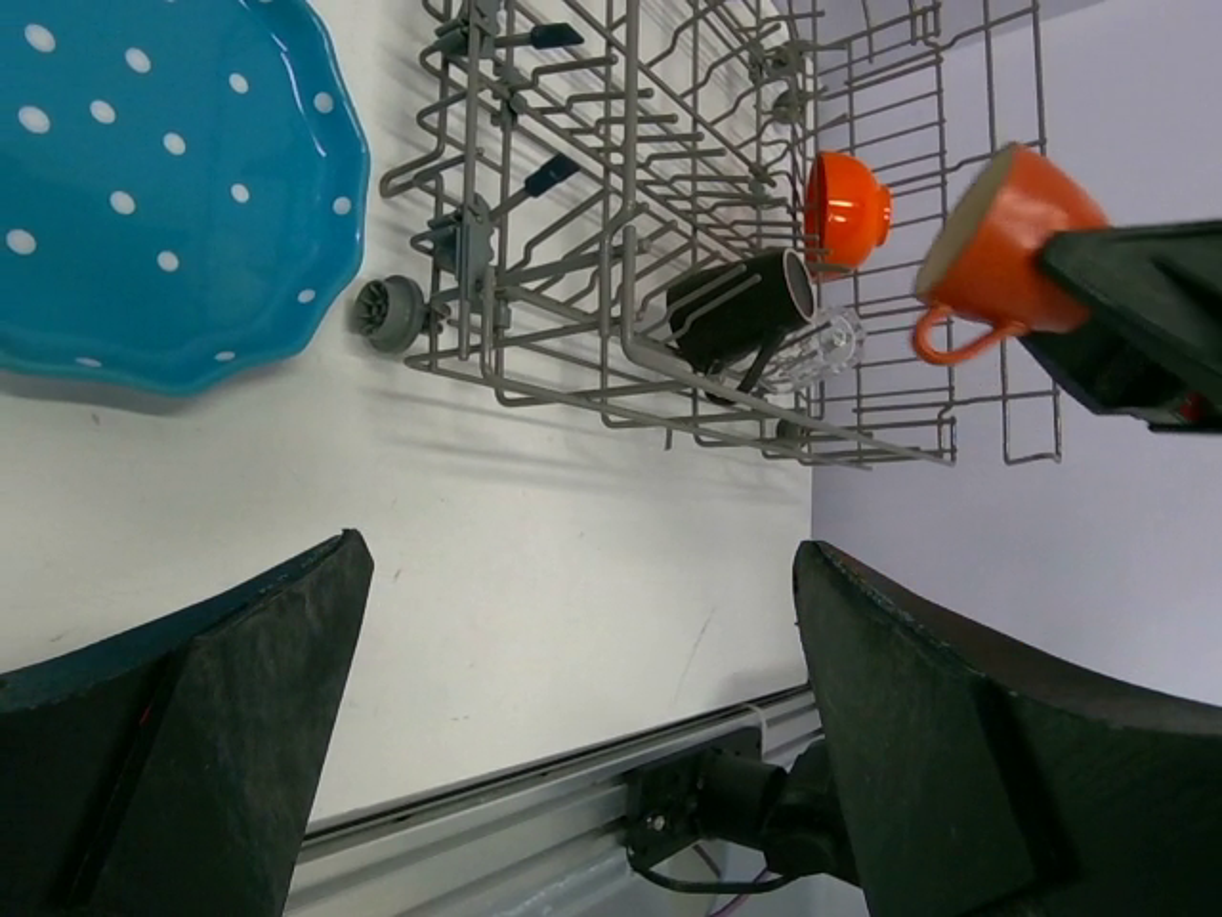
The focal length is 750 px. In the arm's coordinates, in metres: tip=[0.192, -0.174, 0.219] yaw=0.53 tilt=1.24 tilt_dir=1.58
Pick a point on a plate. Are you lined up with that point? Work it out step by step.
Plate: at (184, 153)
Where the gripper would land, going straight down: (114, 532)
Error right in the picture ≈ 0.010 m
Error up in the picture ≈ 0.145 m
Picture right, in the arm's axes = (cos(yaw), sin(yaw)) = (cos(0.53), sin(0.53)) = (0.863, 0.506)
Picture up, in the arm's axes = (-sin(yaw), cos(yaw)) = (-0.506, 0.863)
Move = error right × picture right + error up × picture up = 0.010 × (0.863, 0.506) + 0.145 × (-0.506, 0.863) = (-0.065, 0.130) m
Target = tip + move = (0.192, -0.174) + (-0.065, 0.130) = (0.127, -0.044) m
Distance to move = √((-0.065)² + 0.130²) = 0.145 m
Lined up (within 0.02 m)? 0.145 ≥ 0.02, so no
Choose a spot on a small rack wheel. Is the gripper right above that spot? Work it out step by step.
Small rack wheel: at (392, 310)
Where the gripper would land, going straight down: (114, 532)
Error right in the picture ≈ 0.090 m
Error up in the picture ≈ 0.098 m
Picture right, in the arm's axes = (cos(yaw), sin(yaw)) = (cos(0.53), sin(0.53)) = (0.863, 0.506)
Picture up, in the arm's axes = (-sin(yaw), cos(yaw)) = (-0.506, 0.863)
Move = error right × picture right + error up × picture up = 0.090 × (0.863, 0.506) + 0.098 × (-0.506, 0.863) = (0.028, 0.130) m
Target = tip + move = (0.192, -0.174) + (0.028, 0.130) = (0.220, -0.044) m
Distance to move = √(0.028² + 0.130²) = 0.133 m
Lined up (within 0.02 m)? 0.133 ≥ 0.02, so no
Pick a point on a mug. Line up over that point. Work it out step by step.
Mug: at (978, 276)
Where the gripper would land, going straight down: (114, 532)
Error right in the picture ≈ 0.169 m
Error up in the picture ≈ 0.096 m
Picture right, in the arm's axes = (cos(yaw), sin(yaw)) = (cos(0.53), sin(0.53)) = (0.863, 0.506)
Picture up, in the arm's axes = (-sin(yaw), cos(yaw)) = (-0.506, 0.863)
Move = error right × picture right + error up × picture up = 0.169 × (0.863, 0.506) + 0.096 × (-0.506, 0.863) = (0.097, 0.168) m
Target = tip + move = (0.192, -0.174) + (0.097, 0.168) = (0.289, -0.006) m
Distance to move = √(0.097² + 0.168²) = 0.194 m
Lined up before moving (within 0.02 m)? 0.194 ≥ 0.02, so no
